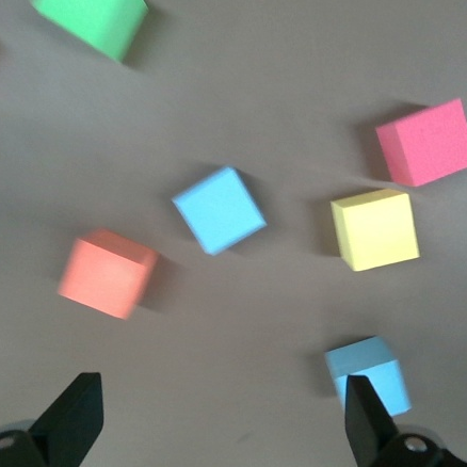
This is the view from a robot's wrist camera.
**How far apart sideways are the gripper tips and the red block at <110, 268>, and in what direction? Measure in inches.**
left 4.8 inches

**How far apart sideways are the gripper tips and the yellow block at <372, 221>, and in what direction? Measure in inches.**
right 4.9 inches

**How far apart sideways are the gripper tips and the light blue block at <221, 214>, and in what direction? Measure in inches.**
left 0.6 inches

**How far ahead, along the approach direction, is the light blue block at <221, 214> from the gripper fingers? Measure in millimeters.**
roughly 224 millimeters

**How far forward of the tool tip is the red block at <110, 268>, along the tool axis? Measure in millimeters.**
roughly 231 millimeters

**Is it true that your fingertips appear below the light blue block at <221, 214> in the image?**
yes

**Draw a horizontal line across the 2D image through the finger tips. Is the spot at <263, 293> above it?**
yes

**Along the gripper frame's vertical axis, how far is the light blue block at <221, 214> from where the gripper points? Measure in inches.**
up 2.6 inches

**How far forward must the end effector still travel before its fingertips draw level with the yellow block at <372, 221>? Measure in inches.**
roughly 8.8 inches

